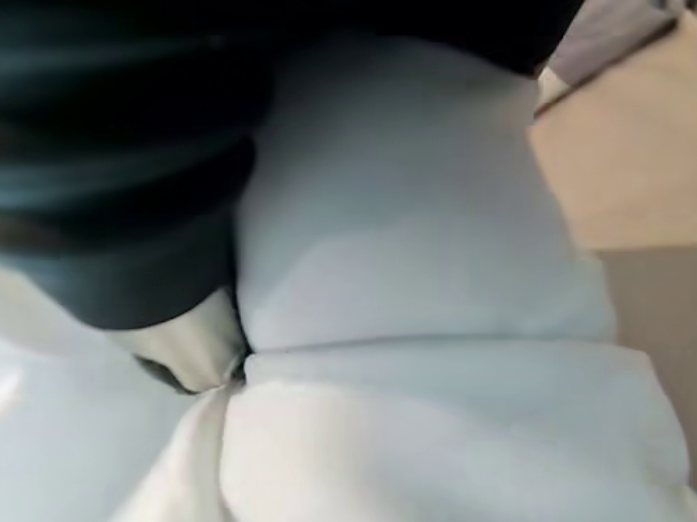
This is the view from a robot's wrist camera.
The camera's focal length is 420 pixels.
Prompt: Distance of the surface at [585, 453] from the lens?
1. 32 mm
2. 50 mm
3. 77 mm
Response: 3

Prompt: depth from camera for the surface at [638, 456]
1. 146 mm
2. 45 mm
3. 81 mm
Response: 3

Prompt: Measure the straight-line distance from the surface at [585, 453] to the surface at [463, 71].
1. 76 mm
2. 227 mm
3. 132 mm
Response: 1

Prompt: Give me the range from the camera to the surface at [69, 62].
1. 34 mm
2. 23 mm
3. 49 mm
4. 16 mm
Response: 3

